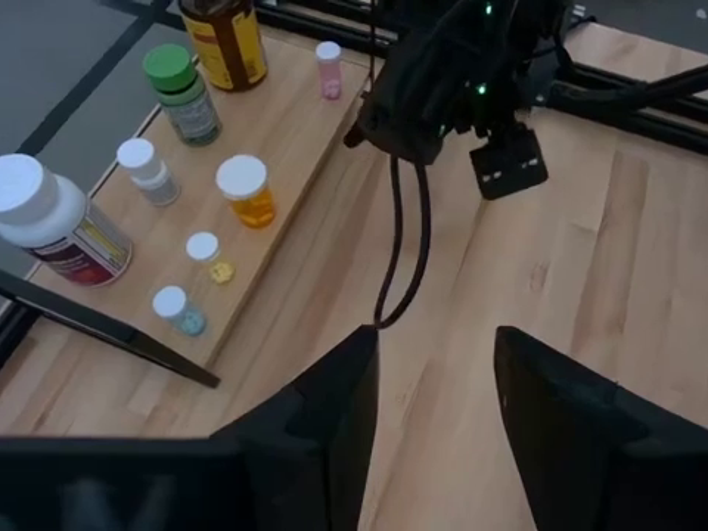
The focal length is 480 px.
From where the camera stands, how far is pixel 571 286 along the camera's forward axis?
1.647ft

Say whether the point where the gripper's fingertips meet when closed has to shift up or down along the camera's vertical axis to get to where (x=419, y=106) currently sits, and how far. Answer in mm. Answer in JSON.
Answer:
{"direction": "up", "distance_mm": 118}

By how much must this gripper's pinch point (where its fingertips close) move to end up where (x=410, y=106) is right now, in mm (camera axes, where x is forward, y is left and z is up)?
(181, -14, 116)

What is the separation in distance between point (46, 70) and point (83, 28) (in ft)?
0.77

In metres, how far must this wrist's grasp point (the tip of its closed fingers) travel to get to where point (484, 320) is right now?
0.40

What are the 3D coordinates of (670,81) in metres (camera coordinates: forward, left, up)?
(0.518, -0.366, 0.213)

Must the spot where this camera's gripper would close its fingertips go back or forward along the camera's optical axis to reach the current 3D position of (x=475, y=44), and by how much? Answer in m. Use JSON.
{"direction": "forward", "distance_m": 0.182}

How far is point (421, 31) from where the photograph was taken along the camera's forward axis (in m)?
0.29

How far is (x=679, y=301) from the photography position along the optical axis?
489 mm

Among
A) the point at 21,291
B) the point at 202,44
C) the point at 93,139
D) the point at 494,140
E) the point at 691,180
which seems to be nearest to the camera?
the point at 21,291

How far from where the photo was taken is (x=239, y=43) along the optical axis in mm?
521

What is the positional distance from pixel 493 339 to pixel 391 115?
0.28m

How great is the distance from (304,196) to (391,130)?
0.902ft

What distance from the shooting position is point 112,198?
51.9 centimetres

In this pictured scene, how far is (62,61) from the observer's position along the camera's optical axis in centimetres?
188.5

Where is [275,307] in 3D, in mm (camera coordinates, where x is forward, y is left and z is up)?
(507, 81, -44)

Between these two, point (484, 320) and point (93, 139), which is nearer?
point (484, 320)

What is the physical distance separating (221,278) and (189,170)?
0.14 meters

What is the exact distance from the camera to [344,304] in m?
0.51

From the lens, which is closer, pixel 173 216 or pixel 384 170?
pixel 173 216

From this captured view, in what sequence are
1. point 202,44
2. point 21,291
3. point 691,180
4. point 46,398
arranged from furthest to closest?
point 691,180 → point 202,44 → point 46,398 → point 21,291

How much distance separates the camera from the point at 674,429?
5.8 centimetres

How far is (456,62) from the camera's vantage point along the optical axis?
0.981 ft

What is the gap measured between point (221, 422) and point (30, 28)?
215.6 cm

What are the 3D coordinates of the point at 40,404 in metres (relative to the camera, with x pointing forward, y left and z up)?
(0.474, 0.293, -0.131)

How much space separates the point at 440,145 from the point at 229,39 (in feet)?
1.03

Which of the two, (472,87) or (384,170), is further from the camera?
(384,170)
